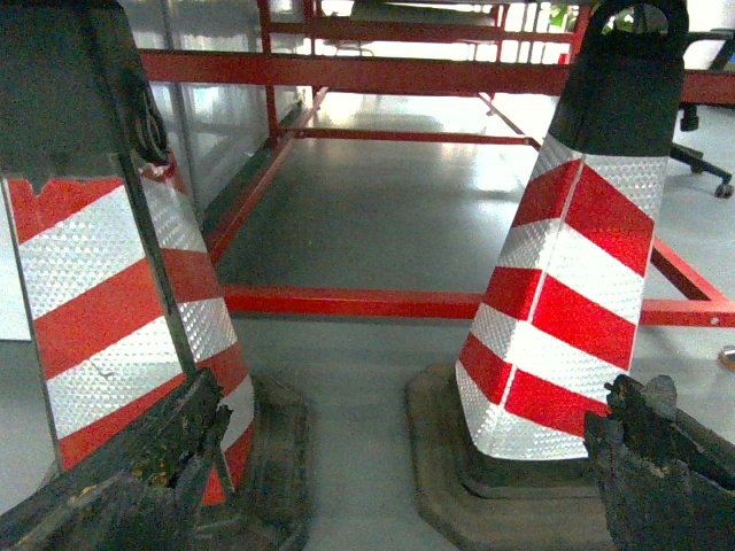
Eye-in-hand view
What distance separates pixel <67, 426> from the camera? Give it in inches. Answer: 18.7
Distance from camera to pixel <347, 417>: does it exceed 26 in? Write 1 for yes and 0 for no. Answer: 1
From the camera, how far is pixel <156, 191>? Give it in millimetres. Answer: 434
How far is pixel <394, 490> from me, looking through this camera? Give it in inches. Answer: 27.9
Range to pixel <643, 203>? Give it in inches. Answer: 19.5
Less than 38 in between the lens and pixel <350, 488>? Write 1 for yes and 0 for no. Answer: 1
